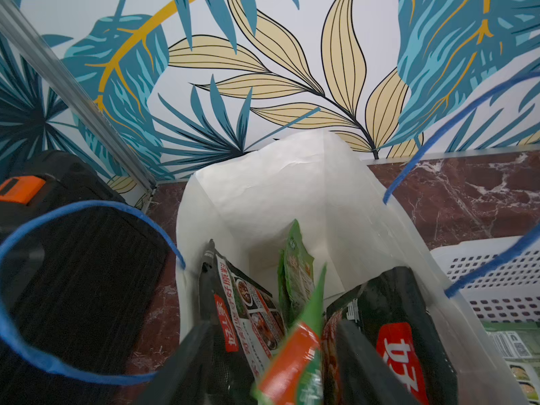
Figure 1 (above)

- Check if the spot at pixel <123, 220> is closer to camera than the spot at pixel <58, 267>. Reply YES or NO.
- NO.
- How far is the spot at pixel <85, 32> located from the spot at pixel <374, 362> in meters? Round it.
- 0.61 meters.
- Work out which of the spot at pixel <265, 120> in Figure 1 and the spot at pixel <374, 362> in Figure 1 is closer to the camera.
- The spot at pixel <374, 362> in Figure 1.
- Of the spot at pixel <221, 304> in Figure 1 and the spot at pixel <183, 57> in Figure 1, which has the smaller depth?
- The spot at pixel <221, 304> in Figure 1.
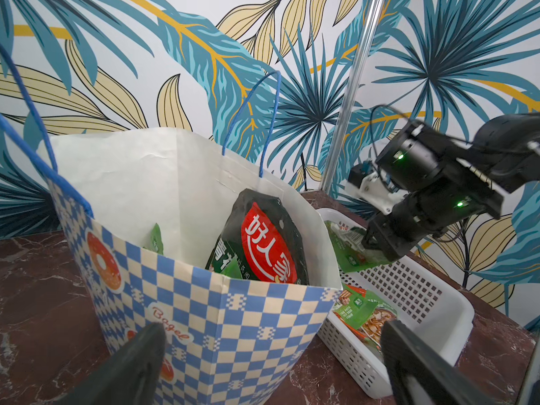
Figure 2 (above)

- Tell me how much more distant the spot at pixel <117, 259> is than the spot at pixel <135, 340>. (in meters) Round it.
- 0.07 meters.
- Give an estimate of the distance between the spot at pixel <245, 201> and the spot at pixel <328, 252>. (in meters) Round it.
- 0.13 meters.
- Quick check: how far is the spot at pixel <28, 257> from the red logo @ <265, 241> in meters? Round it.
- 0.51 meters.
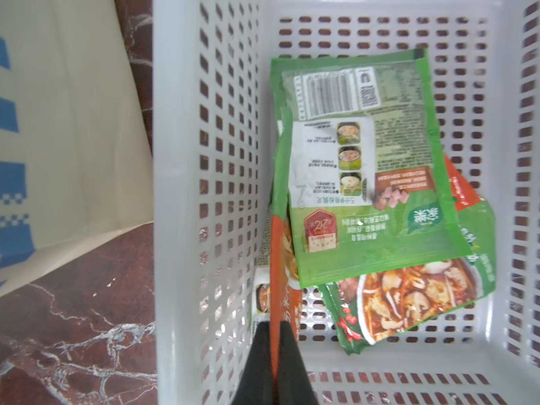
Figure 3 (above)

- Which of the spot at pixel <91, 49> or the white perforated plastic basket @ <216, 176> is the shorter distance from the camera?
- The white perforated plastic basket @ <216, 176>.
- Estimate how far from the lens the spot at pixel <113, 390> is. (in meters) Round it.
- 0.21 meters.
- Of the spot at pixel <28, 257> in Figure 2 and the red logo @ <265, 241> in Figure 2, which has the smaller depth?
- The red logo @ <265, 241> in Figure 2.
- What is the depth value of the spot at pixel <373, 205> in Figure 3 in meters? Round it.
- 0.17 meters.
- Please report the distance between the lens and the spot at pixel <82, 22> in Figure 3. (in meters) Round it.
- 0.14 meters.
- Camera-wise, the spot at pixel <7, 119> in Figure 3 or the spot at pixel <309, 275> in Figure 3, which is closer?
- The spot at pixel <7, 119> in Figure 3.
